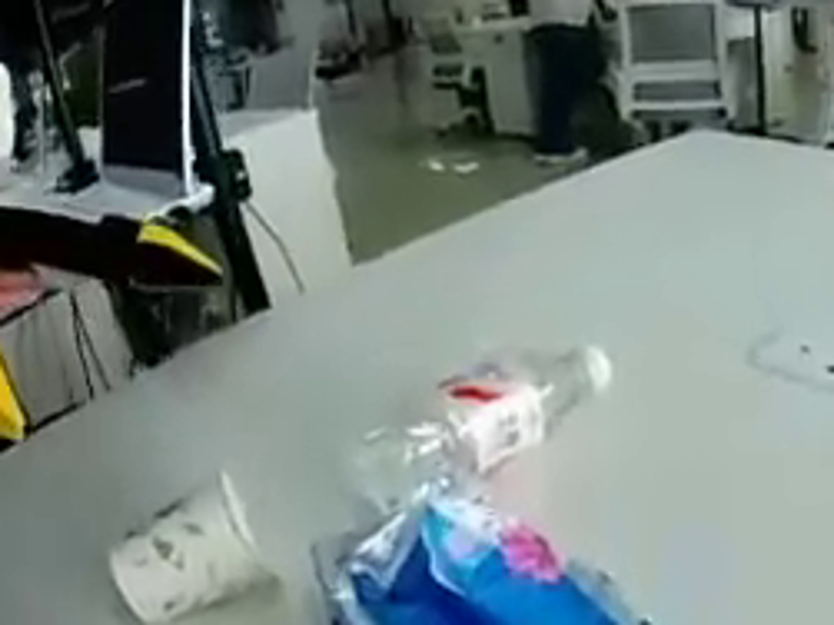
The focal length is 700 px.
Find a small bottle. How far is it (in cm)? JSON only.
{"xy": [486, 413], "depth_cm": 40.8}
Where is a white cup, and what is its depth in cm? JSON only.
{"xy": [191, 560], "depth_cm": 33.3}
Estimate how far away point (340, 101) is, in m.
4.908
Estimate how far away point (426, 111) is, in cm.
485.2
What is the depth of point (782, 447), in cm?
41.0
